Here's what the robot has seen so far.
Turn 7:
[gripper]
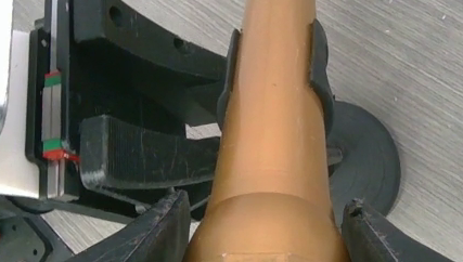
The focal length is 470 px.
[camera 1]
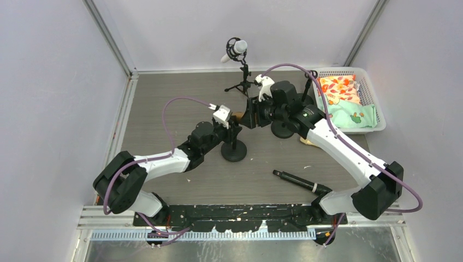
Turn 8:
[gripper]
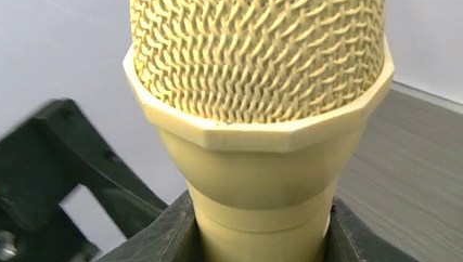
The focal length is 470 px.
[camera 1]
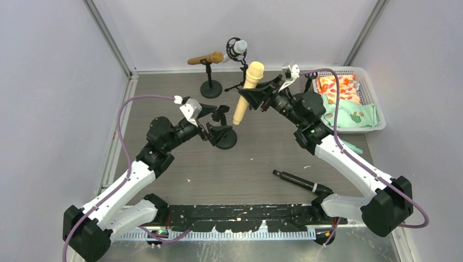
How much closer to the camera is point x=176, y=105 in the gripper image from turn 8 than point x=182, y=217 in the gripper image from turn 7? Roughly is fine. 6 cm
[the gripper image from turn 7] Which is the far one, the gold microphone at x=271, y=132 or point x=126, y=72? point x=126, y=72
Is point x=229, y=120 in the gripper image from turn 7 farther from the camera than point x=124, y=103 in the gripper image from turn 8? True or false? false
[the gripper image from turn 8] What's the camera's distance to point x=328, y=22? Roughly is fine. 7 cm
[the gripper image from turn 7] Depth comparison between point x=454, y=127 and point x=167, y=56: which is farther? point x=454, y=127
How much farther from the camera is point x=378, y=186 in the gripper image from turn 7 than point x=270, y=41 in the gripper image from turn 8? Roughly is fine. 26 cm
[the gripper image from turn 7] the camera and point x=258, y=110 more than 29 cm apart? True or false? false
